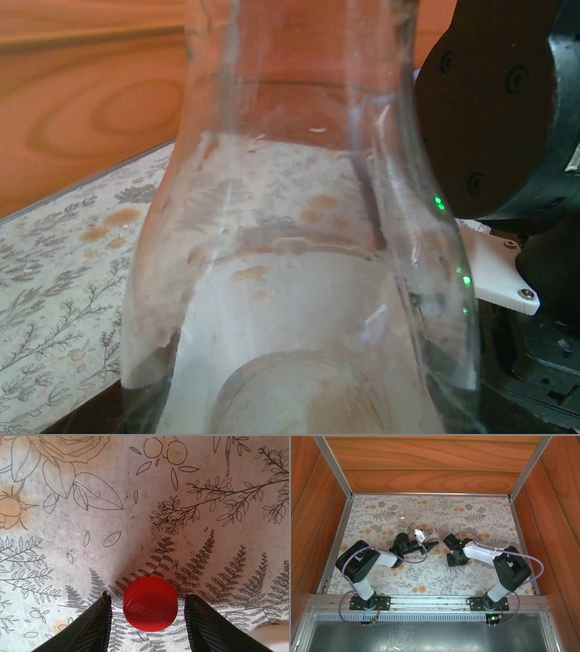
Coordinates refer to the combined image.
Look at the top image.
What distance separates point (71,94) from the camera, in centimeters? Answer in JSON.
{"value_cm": 51.5}
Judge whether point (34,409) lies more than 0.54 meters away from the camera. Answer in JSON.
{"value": false}
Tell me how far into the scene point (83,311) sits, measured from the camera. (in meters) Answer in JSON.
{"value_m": 0.300}
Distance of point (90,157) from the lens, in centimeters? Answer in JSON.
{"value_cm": 56.6}
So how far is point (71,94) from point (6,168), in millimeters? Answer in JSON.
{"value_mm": 139}
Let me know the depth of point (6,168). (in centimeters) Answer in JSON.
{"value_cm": 45.9}
